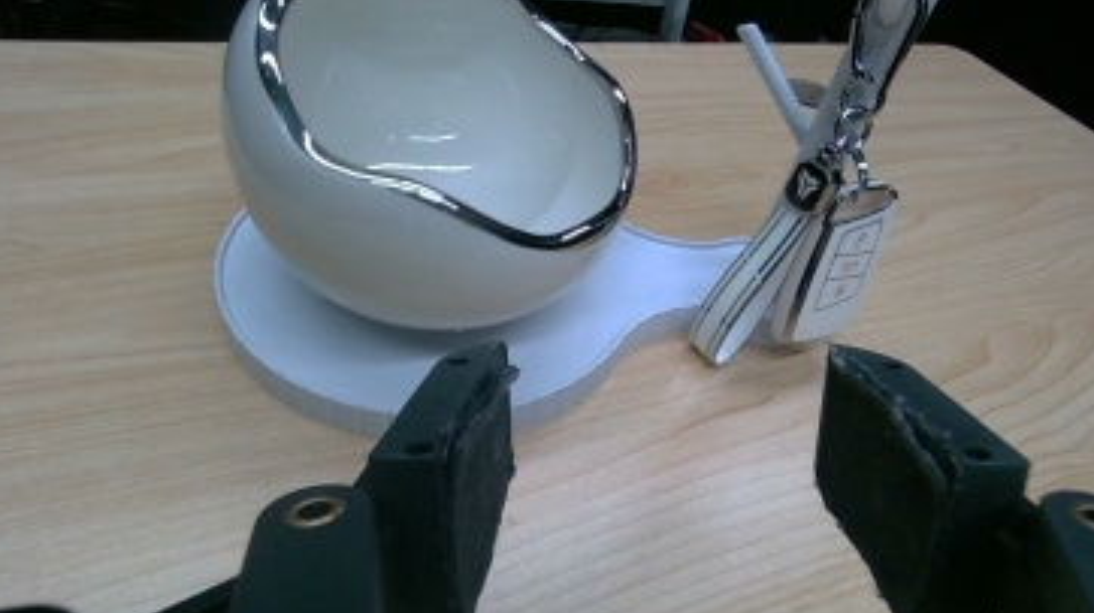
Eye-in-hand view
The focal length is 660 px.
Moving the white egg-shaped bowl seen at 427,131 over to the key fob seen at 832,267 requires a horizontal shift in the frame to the right.
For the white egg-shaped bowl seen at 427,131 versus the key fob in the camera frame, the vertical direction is up.
